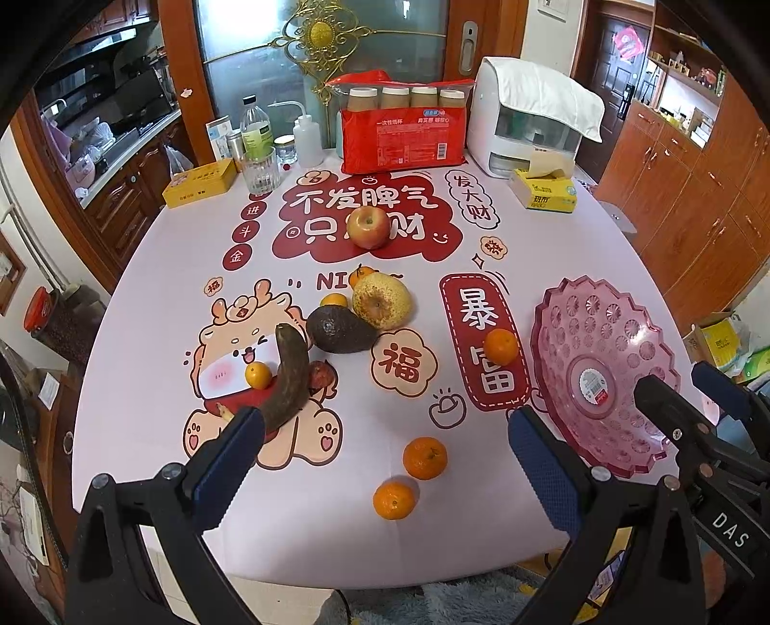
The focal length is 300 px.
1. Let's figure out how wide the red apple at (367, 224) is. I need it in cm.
~6.5 cm
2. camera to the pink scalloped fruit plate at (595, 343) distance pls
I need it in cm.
~35.5 cm
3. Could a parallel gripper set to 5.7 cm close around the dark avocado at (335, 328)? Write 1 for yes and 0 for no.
0
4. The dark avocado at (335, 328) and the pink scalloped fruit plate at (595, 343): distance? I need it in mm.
~368 mm
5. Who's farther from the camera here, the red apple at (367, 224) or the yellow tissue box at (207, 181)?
the yellow tissue box
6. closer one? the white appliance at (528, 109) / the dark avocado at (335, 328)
the dark avocado
